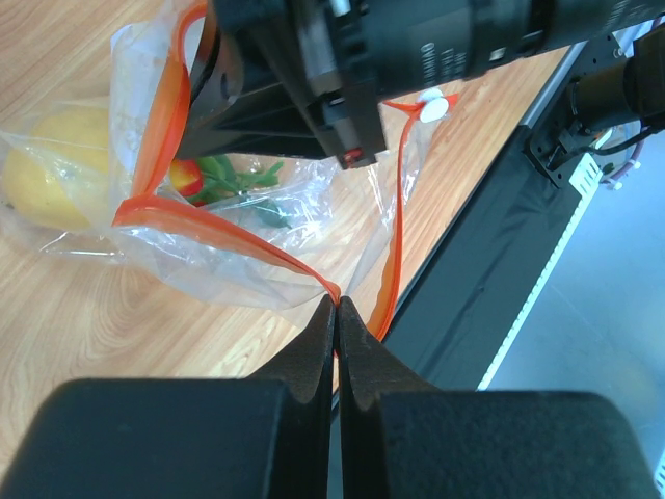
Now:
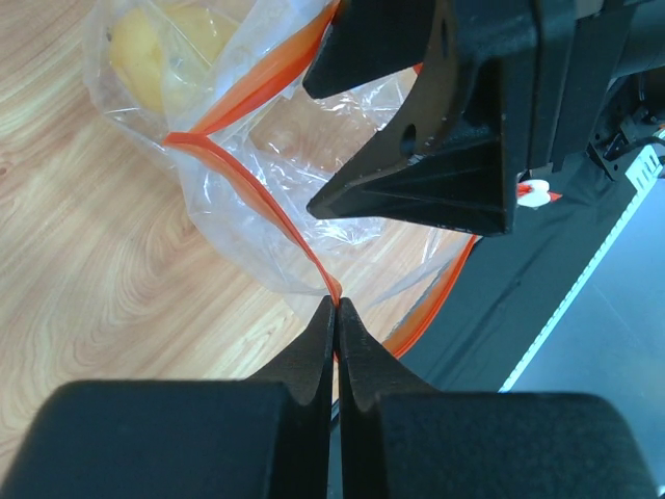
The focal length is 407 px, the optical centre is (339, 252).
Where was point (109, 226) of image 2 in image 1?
[84, 263]
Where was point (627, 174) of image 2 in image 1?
[570, 181]
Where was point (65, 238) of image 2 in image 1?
[41, 278]
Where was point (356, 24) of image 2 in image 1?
moved
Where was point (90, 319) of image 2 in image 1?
[68, 355]
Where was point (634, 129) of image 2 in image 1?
[571, 141]
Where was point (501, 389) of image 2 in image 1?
[478, 389]
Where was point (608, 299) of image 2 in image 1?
[567, 299]
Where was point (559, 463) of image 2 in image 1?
on the gripper
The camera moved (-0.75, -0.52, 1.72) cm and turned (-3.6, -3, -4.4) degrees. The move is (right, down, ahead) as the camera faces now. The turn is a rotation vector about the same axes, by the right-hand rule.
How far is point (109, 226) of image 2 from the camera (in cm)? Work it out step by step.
Match in image 1: (84, 263)
Lens distortion: small
With the camera's turn undone = (84, 263) rotated by (3.6, 3, 4.4) degrees = (113, 219)
Shift in y = 219 - 226 = -7 px, too small to triangulate
Estimated depth ≈ 25.1 cm
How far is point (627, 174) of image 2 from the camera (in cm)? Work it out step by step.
Match in image 1: (570, 181)
Lens distortion: small
With the camera's turn undone = (570, 181) rotated by (3.6, 3, 4.4) degrees = (608, 171)
Shift in x = 608 - 627 = -19 px
Pixels from centre = 608 - 339 = 269 px
Depth = (focal length × move right - pixels from centre × move ahead) / shift = (407 × (-0.75) - 269 × 1.72) / (-19) = (-305.25 - 462.68) / (-19) = -767.93 / (-19) = 40.4 cm
